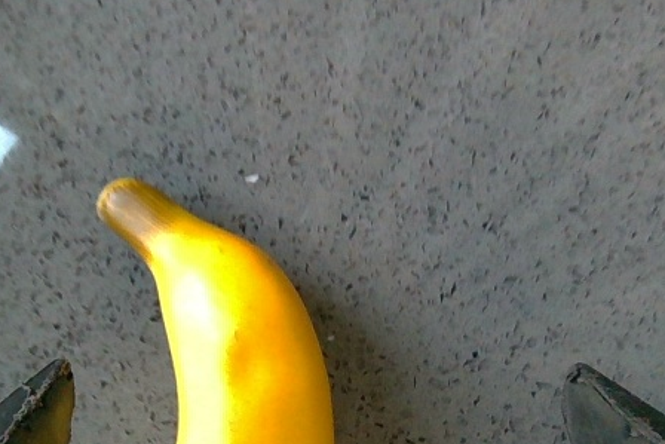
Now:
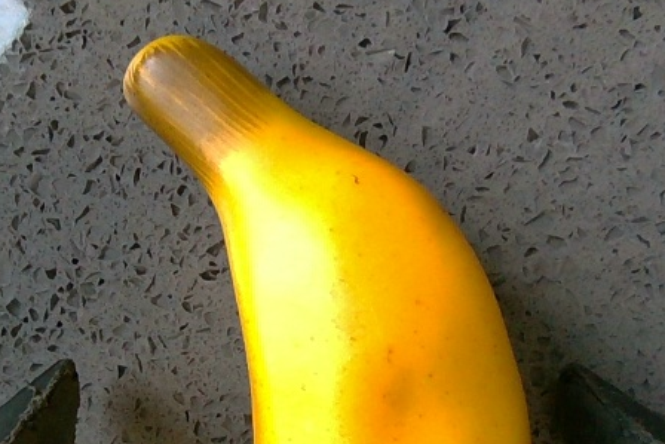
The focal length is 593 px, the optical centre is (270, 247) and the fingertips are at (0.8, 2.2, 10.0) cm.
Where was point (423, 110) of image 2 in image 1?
[278, 208]
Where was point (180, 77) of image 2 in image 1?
[128, 202]
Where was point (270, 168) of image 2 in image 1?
[177, 246]
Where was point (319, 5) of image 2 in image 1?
[213, 152]
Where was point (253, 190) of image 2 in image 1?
[168, 260]
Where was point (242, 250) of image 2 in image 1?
[164, 293]
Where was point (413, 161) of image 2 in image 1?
[274, 238]
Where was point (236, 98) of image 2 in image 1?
[159, 211]
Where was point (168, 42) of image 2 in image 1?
[120, 183]
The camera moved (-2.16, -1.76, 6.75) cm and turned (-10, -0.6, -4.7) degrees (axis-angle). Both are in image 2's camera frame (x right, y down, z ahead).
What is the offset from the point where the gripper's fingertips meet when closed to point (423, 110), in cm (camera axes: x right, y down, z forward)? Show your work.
Same point in image 1: (278, 208)
Lens distortion: small
With the camera's turn undone = (278, 208) rotated by (10, 0.6, 4.7) degrees = (292, 103)
Shift in x = 292 - 423 = -131 px
Pixels from centre = 292 - 270 = 22 px
Depth = (focal length × move right - pixels from centre × move ahead) / shift = (593 × (-2.16) - 22 × 6.75) / (-131) = (-1280.88 - 148.5) / (-131) = -1429.38 / (-131) = 10.9 cm
Right of the camera = (x - centre x) × depth / focal length = (423 - 270) × 10.9 / 593 = 2.8 cm
Down from the camera = (y - centre y) × depth / focal length = (110 - 247) × 10.9 / 593 = -2.5 cm
From the fingertips = (right, down, depth) - fingertips = (2.8, -2.5, 10.9) - (0.8, 2.2, 10.0) = (2.0, -4.7, 0.9) cm
Between the fingers? no
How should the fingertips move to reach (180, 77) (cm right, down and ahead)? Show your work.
Same point in image 1: (128, 202)
Lens distortion: small
With the camera's turn undone = (128, 202) rotated by (10, 0.6, 4.7) degrees = (139, 84)
Shift in x = 139 - 180 = -41 px
Pixels from centre = 139 - 270 = -131 px
Depth = (focal length × move right - pixels from centre × move ahead) / shift = (593 × (-2.16) - (-131) × 6.75) / (-41) = (-1280.88 - (-884.25)) / (-41) = -396.63 / (-41) = 9.7 cm
Right of the camera = (x - centre x) × depth / focal length = (180 - 270) × 9.7 / 593 = -1.5 cm
Down from the camera = (y - centre y) × depth / focal length = (77 - 247) × 9.7 / 593 = -2.8 cm
From the fingertips = (right, down, depth) - fingertips = (-1.5, -2.8, 9.7) - (0.8, 2.2, 10.0) = (-2.3, -5.0, -0.3) cm
Between the fingers? no
